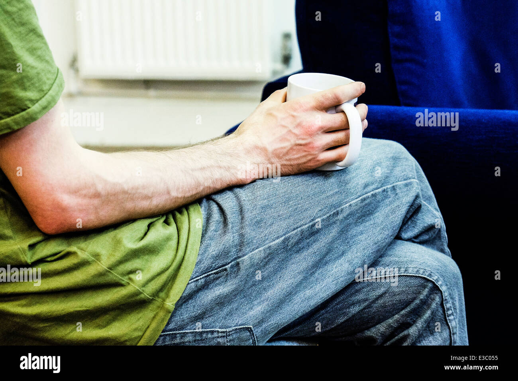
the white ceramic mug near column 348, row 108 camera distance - 0.802m.
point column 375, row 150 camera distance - 0.849m.
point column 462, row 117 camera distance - 0.972m.
